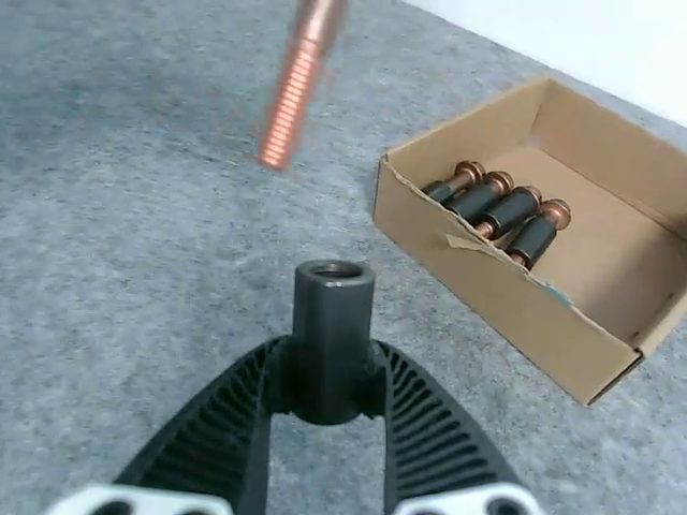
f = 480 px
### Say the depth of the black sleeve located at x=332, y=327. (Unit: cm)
10.8 centimetres

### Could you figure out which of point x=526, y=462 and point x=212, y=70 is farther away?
point x=212, y=70

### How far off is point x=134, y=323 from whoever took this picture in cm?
23.5 centimetres

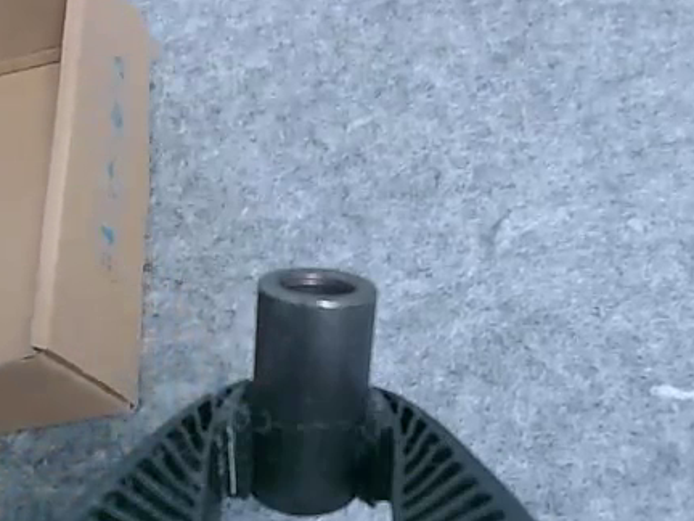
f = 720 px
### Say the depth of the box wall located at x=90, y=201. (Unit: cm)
20.7 centimetres

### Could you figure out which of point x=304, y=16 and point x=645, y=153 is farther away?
point x=304, y=16

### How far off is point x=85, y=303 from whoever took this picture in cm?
19.4 centimetres

